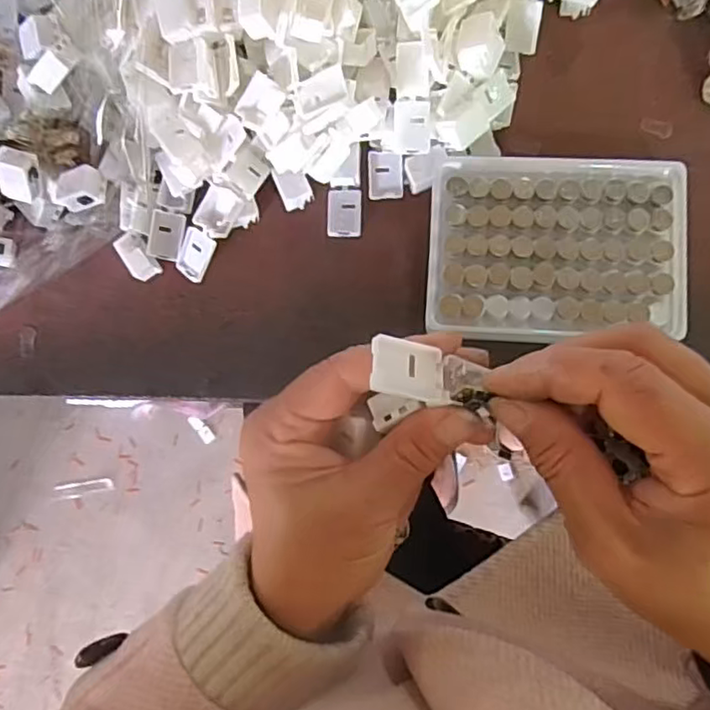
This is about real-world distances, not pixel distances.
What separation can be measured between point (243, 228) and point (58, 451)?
90.2 cm

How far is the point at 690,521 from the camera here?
18.0cm

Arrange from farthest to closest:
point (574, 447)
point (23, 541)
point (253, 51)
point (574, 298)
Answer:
point (23, 541) > point (253, 51) > point (574, 298) > point (574, 447)

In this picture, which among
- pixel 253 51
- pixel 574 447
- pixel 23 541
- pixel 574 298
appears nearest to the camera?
pixel 574 447

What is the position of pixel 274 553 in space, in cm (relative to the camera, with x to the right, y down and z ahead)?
(-3.1, 7.8, 24.5)

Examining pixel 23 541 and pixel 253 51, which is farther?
pixel 23 541

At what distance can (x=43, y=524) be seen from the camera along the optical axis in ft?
3.55

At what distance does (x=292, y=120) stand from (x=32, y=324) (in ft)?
0.64

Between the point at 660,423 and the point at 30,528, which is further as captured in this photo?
the point at 30,528

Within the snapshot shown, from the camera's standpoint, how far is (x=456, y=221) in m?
0.33

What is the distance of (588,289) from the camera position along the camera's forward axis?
323 millimetres

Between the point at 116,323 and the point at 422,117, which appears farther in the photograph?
the point at 116,323

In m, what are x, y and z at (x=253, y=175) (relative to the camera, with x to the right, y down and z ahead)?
(-0.057, -0.102, 0.355)

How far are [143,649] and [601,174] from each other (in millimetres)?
326

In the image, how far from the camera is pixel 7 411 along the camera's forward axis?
1.11m

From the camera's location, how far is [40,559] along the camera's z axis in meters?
1.07

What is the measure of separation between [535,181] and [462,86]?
2.63 inches

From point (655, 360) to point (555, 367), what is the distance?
0.03 metres

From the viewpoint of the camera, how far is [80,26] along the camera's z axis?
1.118 feet

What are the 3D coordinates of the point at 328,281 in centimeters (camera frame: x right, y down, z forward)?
(-1.5, -4.3, 36.4)

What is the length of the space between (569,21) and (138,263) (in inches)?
11.37

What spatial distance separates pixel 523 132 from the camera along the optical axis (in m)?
0.36

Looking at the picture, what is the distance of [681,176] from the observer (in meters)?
0.32
